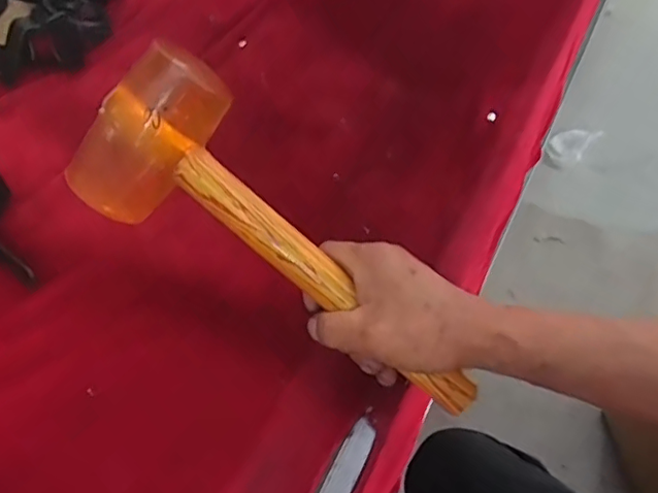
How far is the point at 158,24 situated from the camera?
2.233ft

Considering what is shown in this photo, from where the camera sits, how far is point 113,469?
0.419 meters

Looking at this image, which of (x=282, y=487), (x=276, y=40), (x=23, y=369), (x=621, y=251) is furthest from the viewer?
(x=621, y=251)

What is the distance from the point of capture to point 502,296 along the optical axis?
129.2 cm

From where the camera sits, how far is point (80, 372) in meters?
0.449

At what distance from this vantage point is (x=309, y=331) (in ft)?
1.413

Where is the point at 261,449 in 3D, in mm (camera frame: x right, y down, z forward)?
(-47, 142, 420)

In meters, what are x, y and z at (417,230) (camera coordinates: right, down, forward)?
(0.079, -0.014, 0.539)

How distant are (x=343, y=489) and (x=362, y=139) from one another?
307 mm

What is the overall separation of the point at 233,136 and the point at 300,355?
0.278 meters

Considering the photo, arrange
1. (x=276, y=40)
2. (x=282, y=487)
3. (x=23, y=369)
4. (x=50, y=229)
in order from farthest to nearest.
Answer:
(x=276, y=40) > (x=50, y=229) > (x=23, y=369) > (x=282, y=487)

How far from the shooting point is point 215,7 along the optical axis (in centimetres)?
69.6

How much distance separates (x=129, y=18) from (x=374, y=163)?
1.158ft

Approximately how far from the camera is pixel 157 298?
0.466 metres

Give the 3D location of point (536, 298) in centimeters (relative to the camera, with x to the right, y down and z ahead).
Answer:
(44.7, 11.2, 129.2)

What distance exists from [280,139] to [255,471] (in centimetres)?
31.8

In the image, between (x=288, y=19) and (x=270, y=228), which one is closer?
(x=270, y=228)

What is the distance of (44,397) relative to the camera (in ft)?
1.445

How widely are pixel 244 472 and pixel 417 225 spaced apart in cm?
25.4

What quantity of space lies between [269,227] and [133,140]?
108 mm

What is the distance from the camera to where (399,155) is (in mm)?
549

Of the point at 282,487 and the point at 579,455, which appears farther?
the point at 579,455

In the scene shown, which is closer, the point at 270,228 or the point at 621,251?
the point at 270,228
